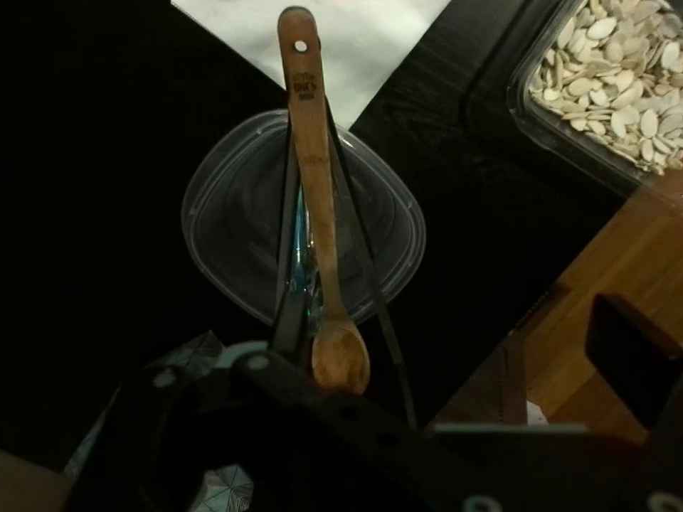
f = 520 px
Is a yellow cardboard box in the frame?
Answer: no
